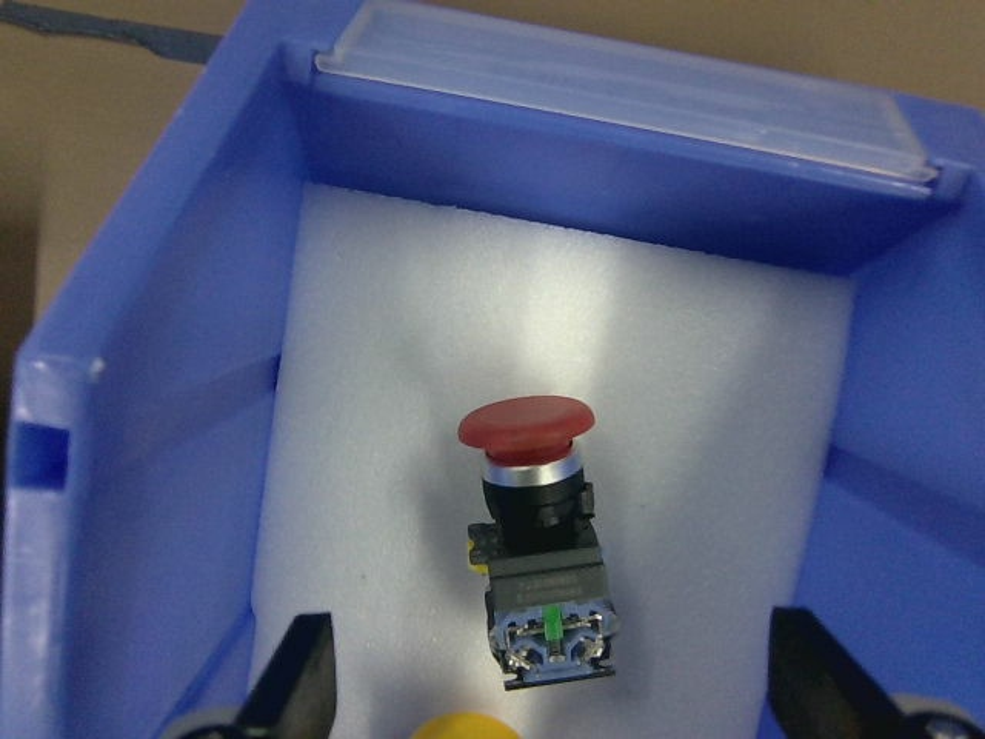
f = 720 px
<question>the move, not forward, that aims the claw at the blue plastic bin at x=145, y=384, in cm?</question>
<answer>left by 7.5, then up by 5.8</answer>
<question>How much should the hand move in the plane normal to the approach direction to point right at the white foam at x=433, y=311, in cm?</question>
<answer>left by 3.1, then up by 6.8</answer>
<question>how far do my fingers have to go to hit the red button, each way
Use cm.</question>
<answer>left by 0.5, then up by 3.7, then forward by 3.5</answer>
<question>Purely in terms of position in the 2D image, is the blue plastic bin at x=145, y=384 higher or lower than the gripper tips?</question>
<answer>higher</answer>
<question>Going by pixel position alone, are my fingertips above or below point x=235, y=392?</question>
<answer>below</answer>
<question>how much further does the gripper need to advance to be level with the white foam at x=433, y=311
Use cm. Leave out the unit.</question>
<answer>6.9</answer>
